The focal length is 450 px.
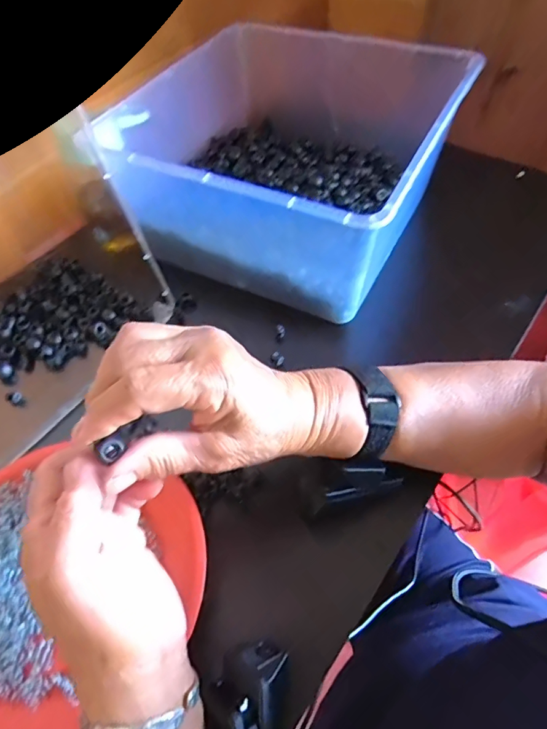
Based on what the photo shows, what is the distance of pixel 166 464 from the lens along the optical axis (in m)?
0.230

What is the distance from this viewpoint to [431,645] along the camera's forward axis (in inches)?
13.83

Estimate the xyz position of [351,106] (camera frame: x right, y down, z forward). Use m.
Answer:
(0.095, -0.313, 0.546)

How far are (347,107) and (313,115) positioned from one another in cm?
4.4

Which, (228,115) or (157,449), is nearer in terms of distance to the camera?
(157,449)

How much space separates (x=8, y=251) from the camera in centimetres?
50.3

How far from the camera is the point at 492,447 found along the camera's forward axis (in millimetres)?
307

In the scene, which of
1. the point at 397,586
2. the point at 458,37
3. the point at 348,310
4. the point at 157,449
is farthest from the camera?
the point at 458,37

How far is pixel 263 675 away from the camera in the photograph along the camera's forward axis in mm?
228

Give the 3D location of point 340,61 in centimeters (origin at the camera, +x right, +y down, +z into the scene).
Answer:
(7.8, -35.1, 52.1)

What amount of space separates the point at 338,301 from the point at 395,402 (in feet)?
0.524

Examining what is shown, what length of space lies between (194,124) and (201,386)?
0.438m

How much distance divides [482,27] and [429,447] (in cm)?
55.1

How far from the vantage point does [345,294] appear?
41.8cm

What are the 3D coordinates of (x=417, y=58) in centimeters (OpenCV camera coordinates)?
(15.4, -32.8, 48.1)

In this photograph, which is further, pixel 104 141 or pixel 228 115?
pixel 228 115

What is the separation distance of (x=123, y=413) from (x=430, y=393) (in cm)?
19.8

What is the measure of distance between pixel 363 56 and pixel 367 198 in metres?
0.164

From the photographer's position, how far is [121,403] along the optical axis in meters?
0.212

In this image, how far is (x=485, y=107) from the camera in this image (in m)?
0.645

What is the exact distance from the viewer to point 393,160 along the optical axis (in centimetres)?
55.2

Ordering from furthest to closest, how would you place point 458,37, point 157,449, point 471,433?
1. point 458,37
2. point 471,433
3. point 157,449

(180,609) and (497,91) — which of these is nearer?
(180,609)
